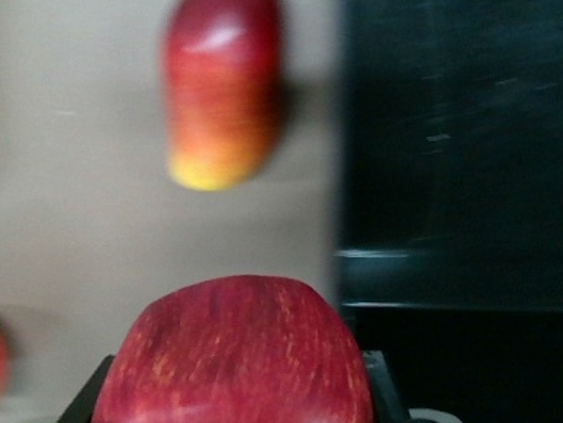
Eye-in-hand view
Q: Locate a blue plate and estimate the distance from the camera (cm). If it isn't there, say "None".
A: None
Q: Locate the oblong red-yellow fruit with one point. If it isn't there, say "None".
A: <224, 77>
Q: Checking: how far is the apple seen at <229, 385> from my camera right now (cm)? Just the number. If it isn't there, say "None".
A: 11.8
